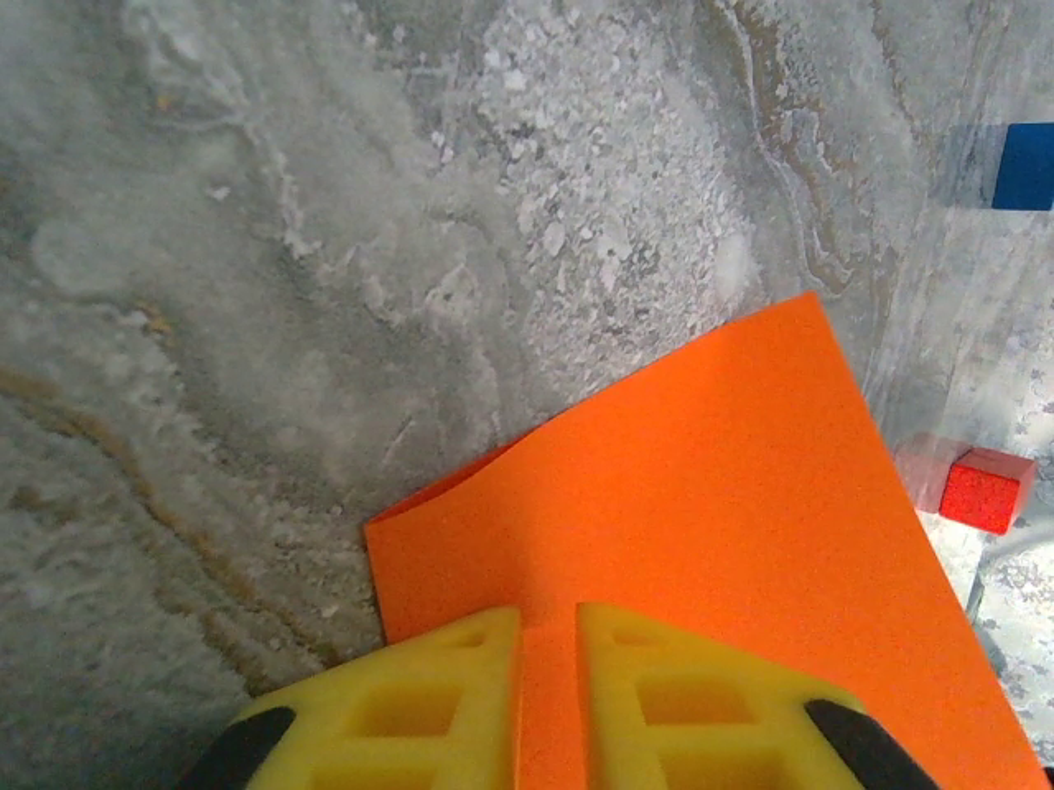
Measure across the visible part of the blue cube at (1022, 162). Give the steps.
Actual size ≈ 3.2 cm
Edges: (1022, 124), (1022, 209)
Apparent size = 209 - 124 = 85 px
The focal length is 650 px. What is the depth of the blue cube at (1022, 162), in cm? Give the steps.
Distance = focal length · actual size / apparent size = 650 · 3.2 / 85 = 24.5 cm
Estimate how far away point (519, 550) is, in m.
0.088
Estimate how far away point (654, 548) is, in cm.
10.7
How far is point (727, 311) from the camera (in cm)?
12.0
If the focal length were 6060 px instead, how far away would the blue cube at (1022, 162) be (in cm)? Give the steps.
Distance = focal length · actual size / apparent size = 6060 · 3.2 / 85 = 228.1 cm
